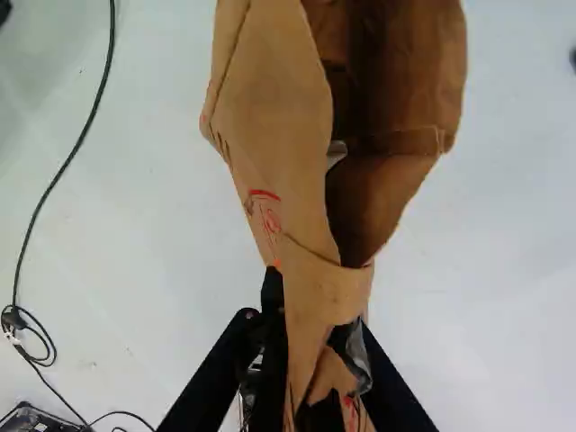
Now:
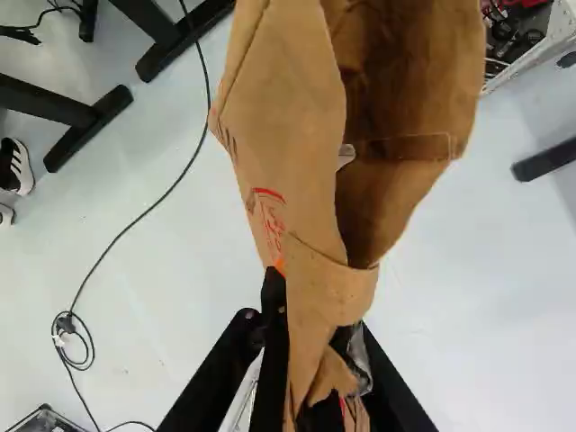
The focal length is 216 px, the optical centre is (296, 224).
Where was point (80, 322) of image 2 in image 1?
[29, 316]
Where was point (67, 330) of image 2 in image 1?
[17, 326]
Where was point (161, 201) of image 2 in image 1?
[77, 152]
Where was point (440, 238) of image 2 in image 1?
[469, 165]
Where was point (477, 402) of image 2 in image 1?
[500, 362]
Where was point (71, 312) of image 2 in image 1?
[15, 306]
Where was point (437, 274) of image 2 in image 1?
[463, 216]
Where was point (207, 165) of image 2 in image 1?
[127, 88]
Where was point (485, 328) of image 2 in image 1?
[518, 280]
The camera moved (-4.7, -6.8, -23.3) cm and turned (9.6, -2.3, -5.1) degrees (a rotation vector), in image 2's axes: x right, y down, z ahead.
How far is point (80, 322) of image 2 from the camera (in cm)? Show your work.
Match in image 1: (29, 316)
Lens distortion: too large to triangulate
Depth by eye: about 112.2 cm
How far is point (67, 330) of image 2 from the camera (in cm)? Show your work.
Match in image 1: (17, 326)
Lens distortion: too large to triangulate
Depth by eye: about 113.3 cm
